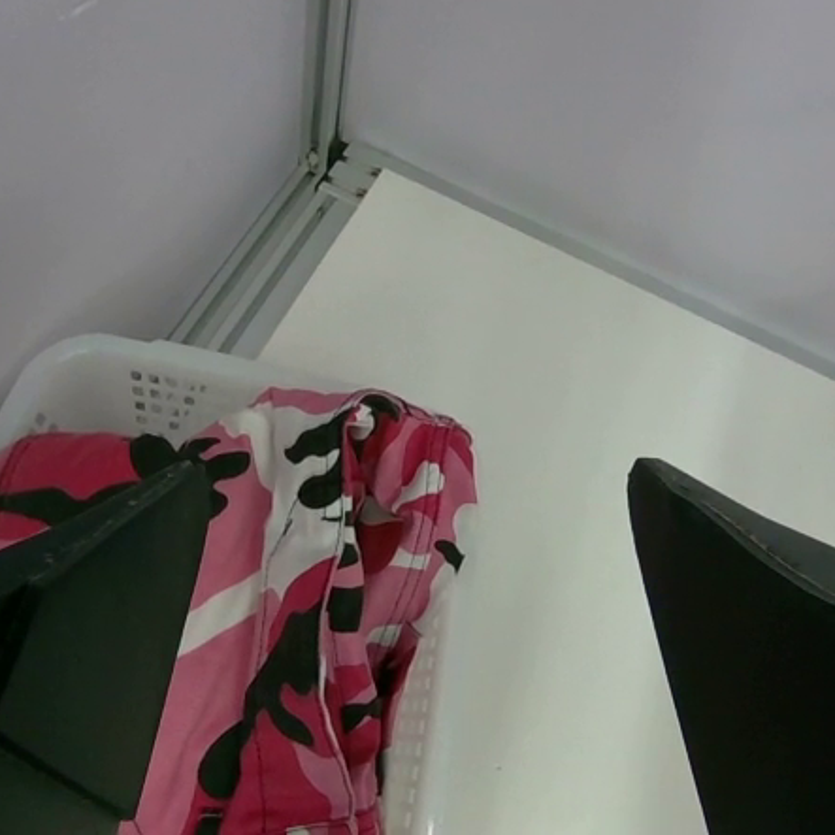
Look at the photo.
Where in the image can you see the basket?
(81,362)

